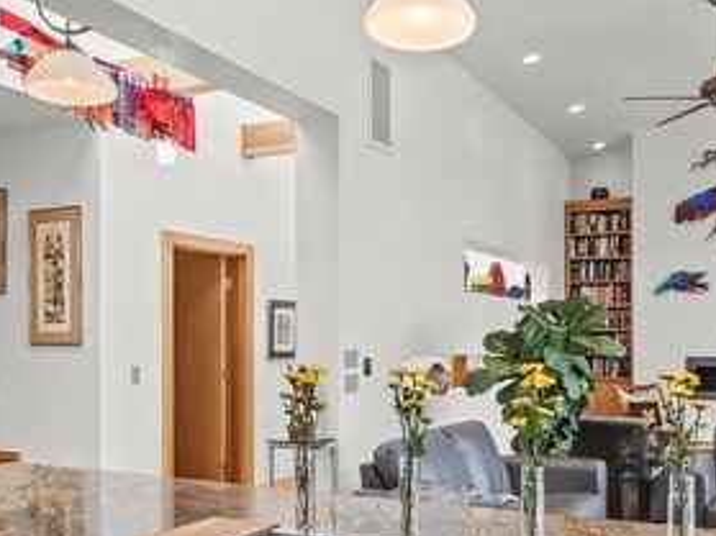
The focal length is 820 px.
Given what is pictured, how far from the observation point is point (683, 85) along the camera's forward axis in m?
7.79

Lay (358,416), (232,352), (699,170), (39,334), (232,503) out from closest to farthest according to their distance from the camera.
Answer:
(232,503) < (358,416) < (39,334) < (232,352) < (699,170)

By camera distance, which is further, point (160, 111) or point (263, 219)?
point (263, 219)

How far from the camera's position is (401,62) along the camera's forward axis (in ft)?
19.2

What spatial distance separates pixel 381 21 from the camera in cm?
235

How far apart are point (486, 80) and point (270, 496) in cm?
581

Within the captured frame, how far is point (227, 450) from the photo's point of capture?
6.93m

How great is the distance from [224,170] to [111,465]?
256 cm

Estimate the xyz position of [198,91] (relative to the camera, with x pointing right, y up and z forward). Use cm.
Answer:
(-108, 119, 588)

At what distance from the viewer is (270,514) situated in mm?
1997

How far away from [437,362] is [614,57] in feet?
10.7

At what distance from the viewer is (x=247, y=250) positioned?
7109mm

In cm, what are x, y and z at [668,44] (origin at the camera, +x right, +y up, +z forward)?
(252, 178, 677)

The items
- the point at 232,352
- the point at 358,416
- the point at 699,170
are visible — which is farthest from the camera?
the point at 699,170

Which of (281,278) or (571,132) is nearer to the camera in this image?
(281,278)

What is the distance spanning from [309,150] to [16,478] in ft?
9.20

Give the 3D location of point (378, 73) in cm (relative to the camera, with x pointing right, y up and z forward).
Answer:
(14, 122, 540)

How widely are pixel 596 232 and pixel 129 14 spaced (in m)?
7.74

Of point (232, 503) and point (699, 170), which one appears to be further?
point (699, 170)

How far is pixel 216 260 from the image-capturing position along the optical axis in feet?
23.2

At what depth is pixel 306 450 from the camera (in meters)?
1.85

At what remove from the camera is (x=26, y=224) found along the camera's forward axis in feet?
20.1

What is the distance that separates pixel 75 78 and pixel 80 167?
3453 millimetres
